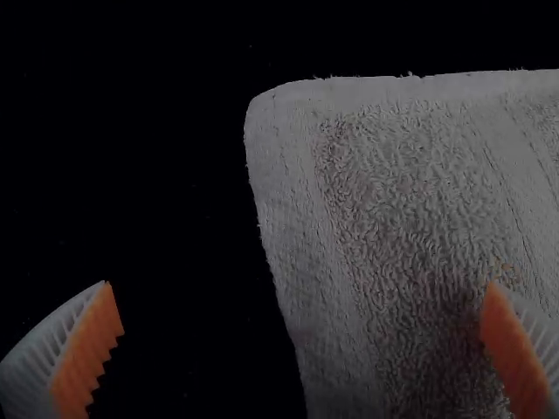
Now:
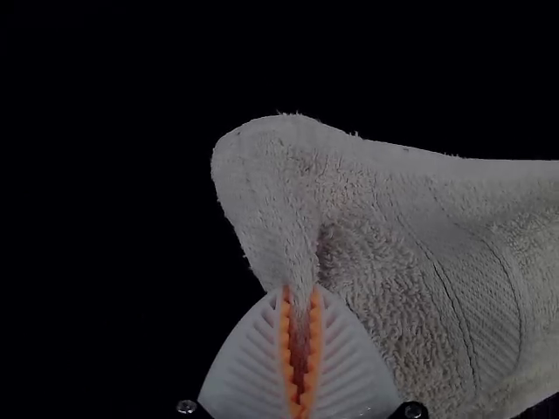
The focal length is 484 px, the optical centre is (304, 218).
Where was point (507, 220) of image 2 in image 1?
out of view
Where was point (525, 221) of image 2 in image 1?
out of view
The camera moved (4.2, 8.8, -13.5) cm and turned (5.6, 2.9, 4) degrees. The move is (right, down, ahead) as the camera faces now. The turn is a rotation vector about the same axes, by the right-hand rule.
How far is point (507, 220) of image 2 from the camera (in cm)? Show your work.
Match in image 1: out of view, so can't triangulate
Estimated depth ≈ 16.6 cm
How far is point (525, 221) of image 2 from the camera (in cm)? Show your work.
Match in image 1: out of view, so can't triangulate
Estimated depth ≈ 16.7 cm
